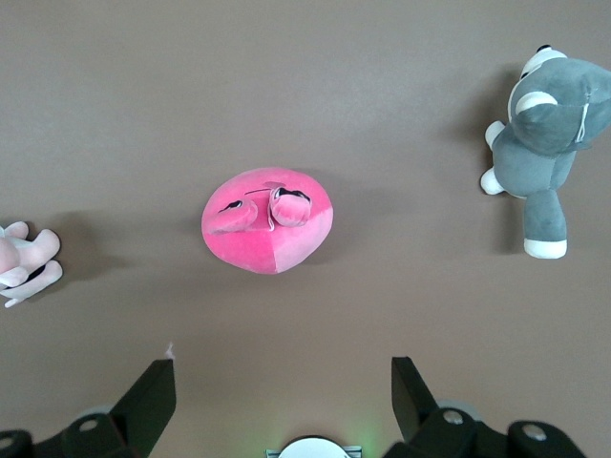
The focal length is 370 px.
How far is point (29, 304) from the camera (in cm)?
65.3
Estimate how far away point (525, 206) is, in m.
0.532
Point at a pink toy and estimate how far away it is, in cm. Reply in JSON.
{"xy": [265, 219], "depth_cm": 45.4}
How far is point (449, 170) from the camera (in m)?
0.587
